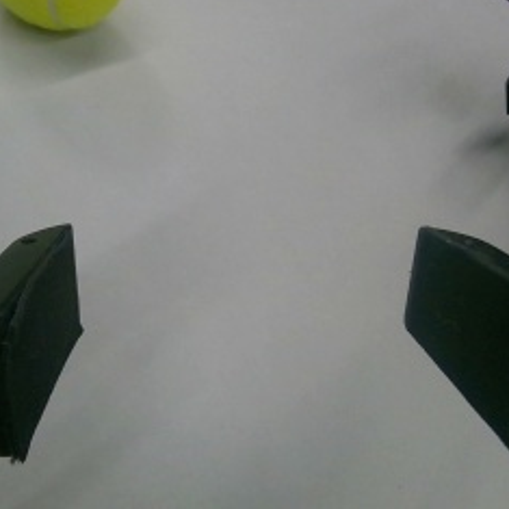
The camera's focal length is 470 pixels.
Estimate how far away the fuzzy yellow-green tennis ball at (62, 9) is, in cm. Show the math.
Physical span: about 4.3 cm
Edges: (9, 9), (111, 9)
Span in the image = 111 - 9 = 102 px
Distance from the camera = focal length * physical span / span in the image = 470 * 4.3 / 102 = 19.8 cm
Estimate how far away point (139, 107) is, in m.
0.216
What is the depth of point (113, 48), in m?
0.229
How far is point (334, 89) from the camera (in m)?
0.276
